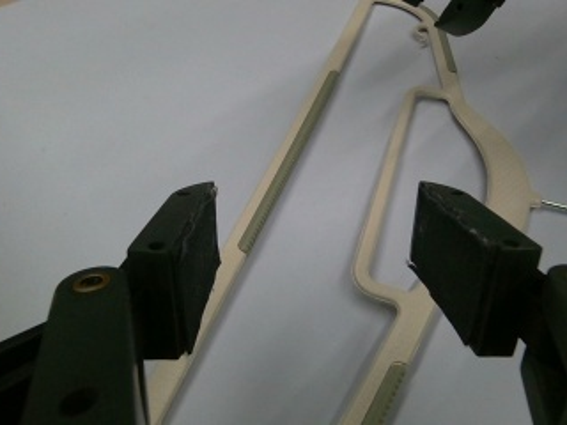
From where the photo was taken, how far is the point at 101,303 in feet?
0.216

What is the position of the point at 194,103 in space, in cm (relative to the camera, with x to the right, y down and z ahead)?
(-5.8, -7.0, 24.9)

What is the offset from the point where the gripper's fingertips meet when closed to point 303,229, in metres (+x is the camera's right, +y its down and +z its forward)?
(-0.003, 0.001, 0.068)

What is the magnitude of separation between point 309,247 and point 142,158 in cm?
11.2

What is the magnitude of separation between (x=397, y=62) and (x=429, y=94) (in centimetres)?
4.3

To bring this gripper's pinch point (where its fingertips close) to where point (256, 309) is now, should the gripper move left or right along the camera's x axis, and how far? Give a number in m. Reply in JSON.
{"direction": "left", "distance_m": 0.024}

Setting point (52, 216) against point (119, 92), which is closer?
point (52, 216)

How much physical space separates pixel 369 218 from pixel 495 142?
93 millimetres

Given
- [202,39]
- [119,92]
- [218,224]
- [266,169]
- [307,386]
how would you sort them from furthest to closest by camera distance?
[202,39], [119,92], [266,169], [218,224], [307,386]

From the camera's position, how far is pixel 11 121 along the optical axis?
0.247 m

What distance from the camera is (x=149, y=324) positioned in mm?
77

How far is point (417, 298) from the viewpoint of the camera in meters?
0.153

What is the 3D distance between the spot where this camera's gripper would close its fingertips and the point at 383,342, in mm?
59

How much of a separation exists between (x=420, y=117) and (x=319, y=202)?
91mm

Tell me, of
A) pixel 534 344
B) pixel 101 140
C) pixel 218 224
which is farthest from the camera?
pixel 101 140

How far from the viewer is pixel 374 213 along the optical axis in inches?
7.21

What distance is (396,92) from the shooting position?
0.245 m

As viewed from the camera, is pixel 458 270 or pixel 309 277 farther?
pixel 309 277

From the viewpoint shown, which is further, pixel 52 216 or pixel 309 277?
pixel 52 216

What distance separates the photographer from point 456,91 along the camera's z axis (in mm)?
241

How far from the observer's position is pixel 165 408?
0.439ft

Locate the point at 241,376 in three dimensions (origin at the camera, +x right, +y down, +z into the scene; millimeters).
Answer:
(-15, 60, 140)

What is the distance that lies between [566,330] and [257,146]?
0.588 feet

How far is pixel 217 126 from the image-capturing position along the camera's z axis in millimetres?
232

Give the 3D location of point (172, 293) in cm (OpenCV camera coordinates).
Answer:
(-2.1, 1.6, 7.5)

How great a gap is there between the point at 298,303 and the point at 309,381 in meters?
0.030

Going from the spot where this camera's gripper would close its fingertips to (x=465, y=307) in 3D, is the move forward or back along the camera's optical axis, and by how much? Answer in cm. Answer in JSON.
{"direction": "back", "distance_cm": 3.0}
